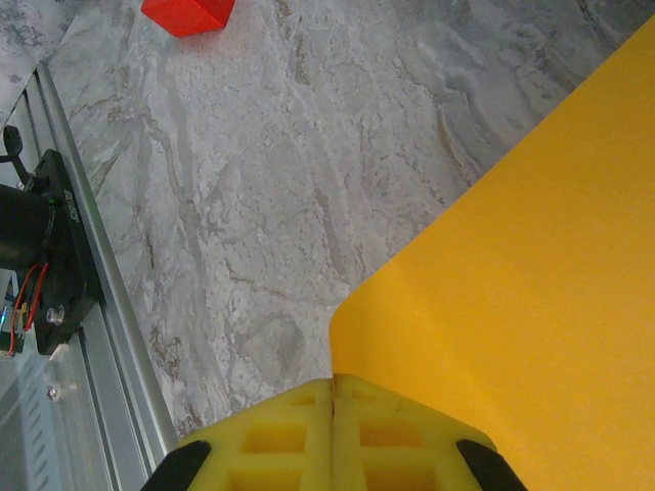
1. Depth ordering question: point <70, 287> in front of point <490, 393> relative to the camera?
nope
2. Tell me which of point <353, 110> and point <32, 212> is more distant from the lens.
point <32, 212>
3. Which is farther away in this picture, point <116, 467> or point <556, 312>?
point <116, 467>
